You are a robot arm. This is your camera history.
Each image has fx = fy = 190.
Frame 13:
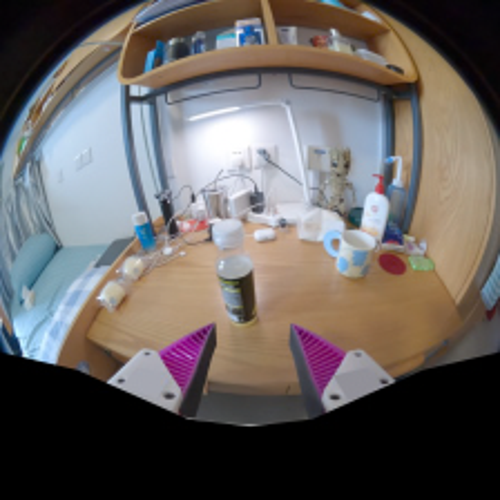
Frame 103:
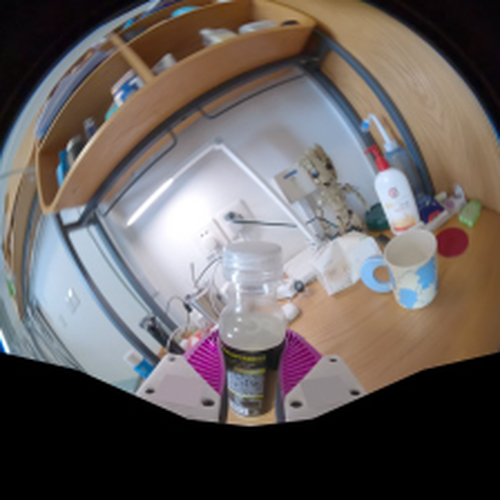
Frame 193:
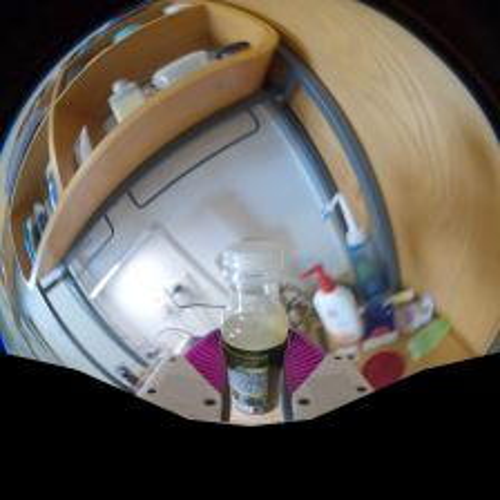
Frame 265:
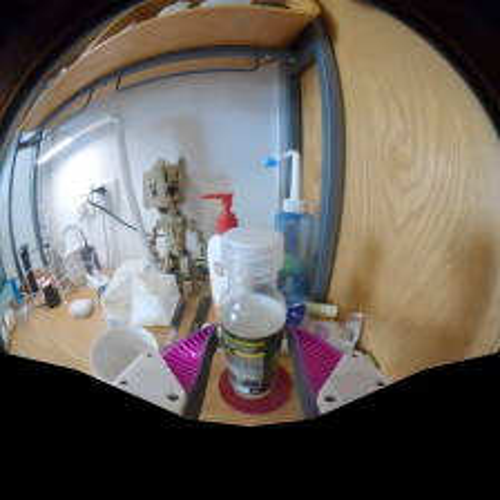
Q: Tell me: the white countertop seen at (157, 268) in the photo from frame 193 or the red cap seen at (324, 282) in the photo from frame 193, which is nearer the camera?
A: the red cap
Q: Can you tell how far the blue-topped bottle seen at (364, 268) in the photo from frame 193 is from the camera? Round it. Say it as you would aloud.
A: thirty-five centimetres
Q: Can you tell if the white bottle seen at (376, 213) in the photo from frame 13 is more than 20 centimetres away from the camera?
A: yes
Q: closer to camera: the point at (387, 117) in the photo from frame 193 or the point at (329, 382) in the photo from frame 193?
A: the point at (329, 382) in the photo from frame 193
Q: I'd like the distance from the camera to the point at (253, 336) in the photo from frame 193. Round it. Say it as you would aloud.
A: ten centimetres
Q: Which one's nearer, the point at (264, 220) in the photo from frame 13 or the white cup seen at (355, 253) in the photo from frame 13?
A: the white cup seen at (355, 253) in the photo from frame 13
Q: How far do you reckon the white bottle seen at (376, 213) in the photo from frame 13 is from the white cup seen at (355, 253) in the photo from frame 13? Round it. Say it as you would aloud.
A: twenty centimetres
